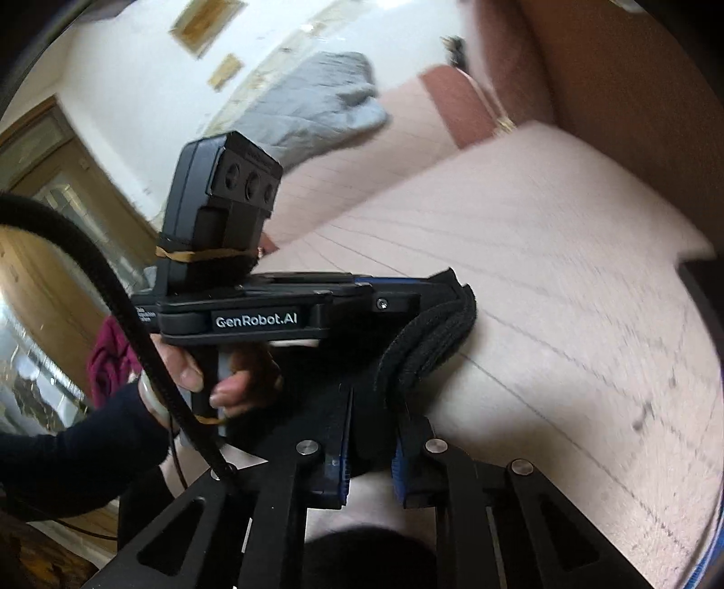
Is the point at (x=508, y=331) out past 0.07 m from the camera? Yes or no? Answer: Yes
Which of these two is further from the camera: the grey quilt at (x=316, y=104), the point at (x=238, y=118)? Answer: point at (x=238, y=118)
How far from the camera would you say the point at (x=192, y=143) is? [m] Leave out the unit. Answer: 0.096
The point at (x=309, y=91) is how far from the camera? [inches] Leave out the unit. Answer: 20.5
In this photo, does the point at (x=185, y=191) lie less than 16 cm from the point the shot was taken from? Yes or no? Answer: Yes
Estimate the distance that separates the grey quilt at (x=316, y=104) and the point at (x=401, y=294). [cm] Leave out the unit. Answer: 64.3
